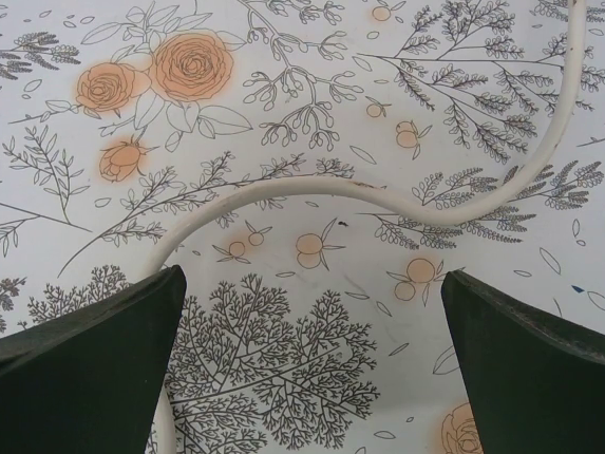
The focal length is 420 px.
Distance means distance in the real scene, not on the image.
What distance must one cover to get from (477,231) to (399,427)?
8.6 centimetres

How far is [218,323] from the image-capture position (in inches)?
6.63

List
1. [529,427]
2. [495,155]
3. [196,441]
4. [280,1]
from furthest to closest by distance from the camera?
[280,1] → [495,155] → [196,441] → [529,427]

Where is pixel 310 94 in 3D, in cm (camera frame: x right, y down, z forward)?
(0.4, -6.2, 19.5)

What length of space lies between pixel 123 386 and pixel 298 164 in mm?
114

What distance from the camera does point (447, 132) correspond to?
0.19 meters

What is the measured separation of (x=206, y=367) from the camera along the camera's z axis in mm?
164

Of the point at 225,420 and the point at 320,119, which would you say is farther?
the point at 320,119

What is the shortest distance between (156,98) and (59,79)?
0.159 feet

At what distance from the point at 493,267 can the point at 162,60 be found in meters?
0.18

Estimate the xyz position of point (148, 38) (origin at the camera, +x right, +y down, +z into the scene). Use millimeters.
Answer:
(-76, -93, 205)

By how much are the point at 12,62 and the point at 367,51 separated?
0.563 ft

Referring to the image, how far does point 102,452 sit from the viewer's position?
9.7cm

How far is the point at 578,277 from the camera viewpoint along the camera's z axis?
170 millimetres

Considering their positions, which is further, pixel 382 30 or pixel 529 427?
pixel 382 30

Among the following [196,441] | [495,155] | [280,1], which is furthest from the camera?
[280,1]

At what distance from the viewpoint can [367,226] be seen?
6.99 inches

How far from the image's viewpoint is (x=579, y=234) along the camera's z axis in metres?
0.17

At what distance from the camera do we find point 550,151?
0.18 meters

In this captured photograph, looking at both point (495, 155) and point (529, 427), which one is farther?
point (495, 155)

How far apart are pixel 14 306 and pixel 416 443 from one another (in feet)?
0.56

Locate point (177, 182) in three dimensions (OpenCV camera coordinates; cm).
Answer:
(-5.5, -2.0, 18.5)

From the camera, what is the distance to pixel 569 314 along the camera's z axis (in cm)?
16.6
